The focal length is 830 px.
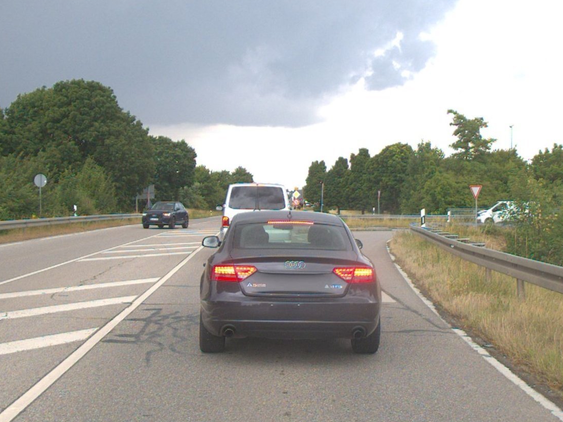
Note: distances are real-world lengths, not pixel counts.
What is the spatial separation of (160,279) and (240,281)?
8.91 m

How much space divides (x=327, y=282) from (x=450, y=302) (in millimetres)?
5169

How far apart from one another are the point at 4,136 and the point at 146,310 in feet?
221

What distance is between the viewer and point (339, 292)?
751 cm

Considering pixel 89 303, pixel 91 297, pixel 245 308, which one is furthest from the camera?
pixel 91 297

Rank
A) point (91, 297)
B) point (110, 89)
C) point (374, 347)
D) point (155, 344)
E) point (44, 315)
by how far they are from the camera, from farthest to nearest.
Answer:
point (110, 89) → point (91, 297) → point (44, 315) → point (155, 344) → point (374, 347)

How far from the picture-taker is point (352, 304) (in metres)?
7.42

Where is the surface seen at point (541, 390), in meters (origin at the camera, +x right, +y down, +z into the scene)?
(2.12, 1.40, 6.76)

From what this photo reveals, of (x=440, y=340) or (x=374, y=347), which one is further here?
(x=440, y=340)

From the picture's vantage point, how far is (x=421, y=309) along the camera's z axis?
39.0ft

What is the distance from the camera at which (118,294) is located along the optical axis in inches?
534

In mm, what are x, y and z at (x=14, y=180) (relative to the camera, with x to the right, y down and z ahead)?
(-12762, -1396, 39409)

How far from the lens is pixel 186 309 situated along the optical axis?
1177 centimetres

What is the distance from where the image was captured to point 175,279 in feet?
53.5

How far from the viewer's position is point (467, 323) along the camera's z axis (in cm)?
1035

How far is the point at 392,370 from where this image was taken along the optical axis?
7543mm

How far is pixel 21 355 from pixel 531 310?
568 cm

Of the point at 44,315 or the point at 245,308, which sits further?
the point at 44,315

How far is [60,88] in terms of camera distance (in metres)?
76.9

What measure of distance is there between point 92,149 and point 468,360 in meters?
68.5

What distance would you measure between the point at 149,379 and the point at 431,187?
2668 inches

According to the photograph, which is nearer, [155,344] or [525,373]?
[525,373]

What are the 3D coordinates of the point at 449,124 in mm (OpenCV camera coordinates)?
(16028, -7906, 78668)
